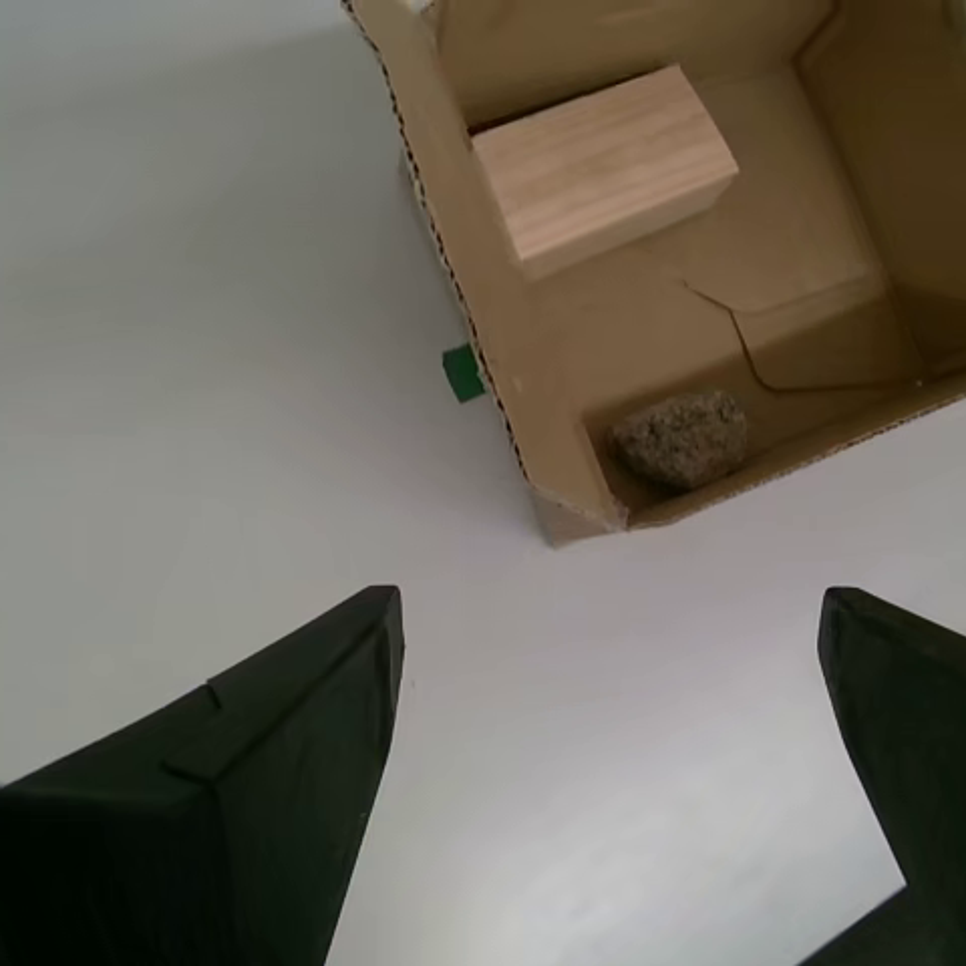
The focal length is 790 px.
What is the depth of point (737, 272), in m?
0.408
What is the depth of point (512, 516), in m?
0.375
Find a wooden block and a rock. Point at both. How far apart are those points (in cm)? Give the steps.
Wooden block: at (628, 159), depth ≈ 35.7 cm
Rock: at (687, 441), depth ≈ 36.7 cm
Difference across the image ≈ 13.1 cm
Depth difference = 36.7 - 35.7 = 1.0 cm
Straight-line distance = √(difference across the image² + depth difference²) = √(13.1² + 1.0²) = 13.1 cm
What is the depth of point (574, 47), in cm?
33.8
